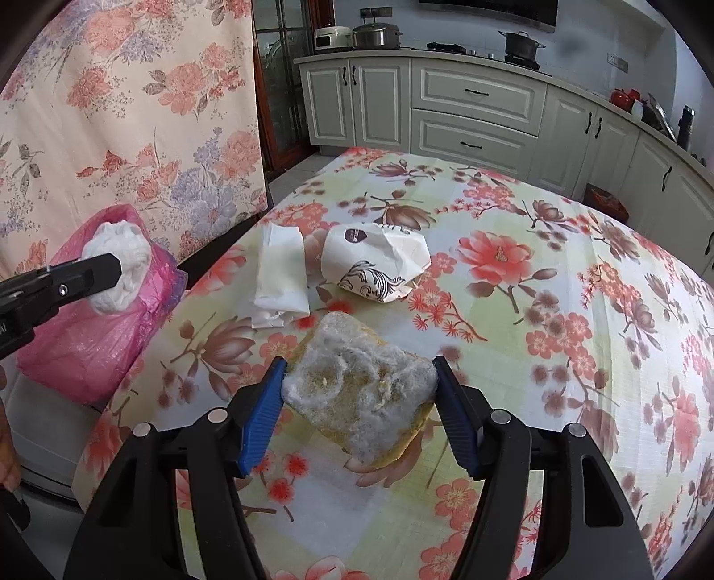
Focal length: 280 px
Looking through the camera, the crushed printed paper cup at (370, 263) is about 17.8 centimetres away.
The folded white napkin at (279, 272) is at a depth of 20.7 centimetres.
Straight-line distance, the point at (371, 196) to the folded white napkin at (279, 272): 16.0 centimetres.
